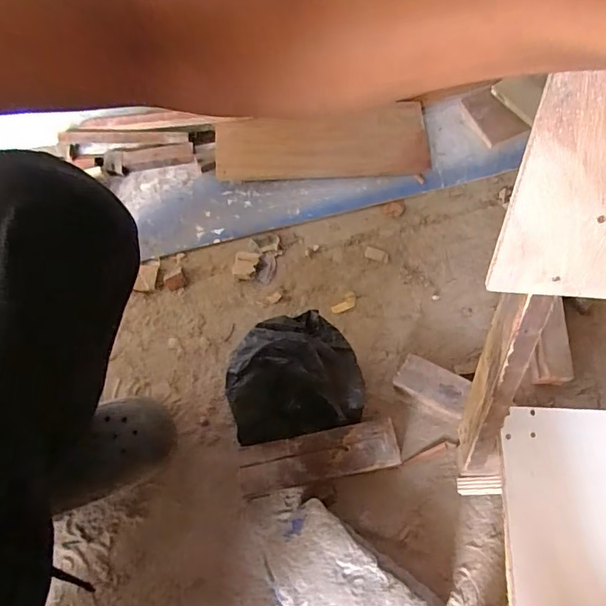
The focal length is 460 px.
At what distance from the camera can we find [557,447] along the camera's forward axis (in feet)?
1.363

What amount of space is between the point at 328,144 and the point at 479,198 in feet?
0.953

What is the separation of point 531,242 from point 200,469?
53.0 cm

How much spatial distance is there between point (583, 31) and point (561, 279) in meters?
0.166

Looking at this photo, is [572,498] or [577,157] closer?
[577,157]

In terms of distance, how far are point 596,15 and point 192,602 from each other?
670mm

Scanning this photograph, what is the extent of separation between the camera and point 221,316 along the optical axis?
73.7cm

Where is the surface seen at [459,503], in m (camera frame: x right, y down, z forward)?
(0.212, 0.264, 0.588)

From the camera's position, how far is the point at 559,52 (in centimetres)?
16.7

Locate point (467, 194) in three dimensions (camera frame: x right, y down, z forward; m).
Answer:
(0.310, -0.203, 0.808)

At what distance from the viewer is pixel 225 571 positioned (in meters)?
0.589

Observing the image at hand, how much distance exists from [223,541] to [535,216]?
545 millimetres

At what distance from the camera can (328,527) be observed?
53.4 cm

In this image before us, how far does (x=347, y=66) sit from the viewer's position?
0.199 metres

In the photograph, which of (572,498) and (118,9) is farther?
(572,498)

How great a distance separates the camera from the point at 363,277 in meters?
0.752

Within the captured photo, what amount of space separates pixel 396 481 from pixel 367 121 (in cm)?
61.1

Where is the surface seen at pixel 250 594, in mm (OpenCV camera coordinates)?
(-55, 349, 576)

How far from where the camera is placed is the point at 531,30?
0.161 m

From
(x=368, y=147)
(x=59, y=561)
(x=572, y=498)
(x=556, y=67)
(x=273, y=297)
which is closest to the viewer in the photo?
(x=556, y=67)

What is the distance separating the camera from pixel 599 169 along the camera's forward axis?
22.5 centimetres

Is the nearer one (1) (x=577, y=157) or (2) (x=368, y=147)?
(1) (x=577, y=157)

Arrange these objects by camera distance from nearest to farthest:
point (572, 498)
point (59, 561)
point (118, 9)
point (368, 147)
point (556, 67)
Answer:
point (556, 67)
point (118, 9)
point (572, 498)
point (59, 561)
point (368, 147)
